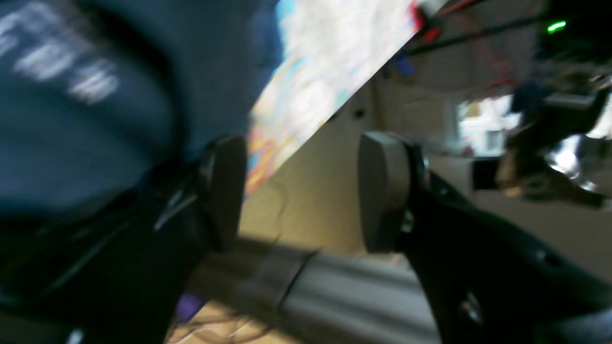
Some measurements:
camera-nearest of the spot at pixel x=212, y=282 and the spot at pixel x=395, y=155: The spot at pixel x=395, y=155
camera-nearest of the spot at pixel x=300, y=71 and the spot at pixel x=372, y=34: The spot at pixel x=300, y=71
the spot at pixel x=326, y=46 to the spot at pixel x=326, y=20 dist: 3 cm
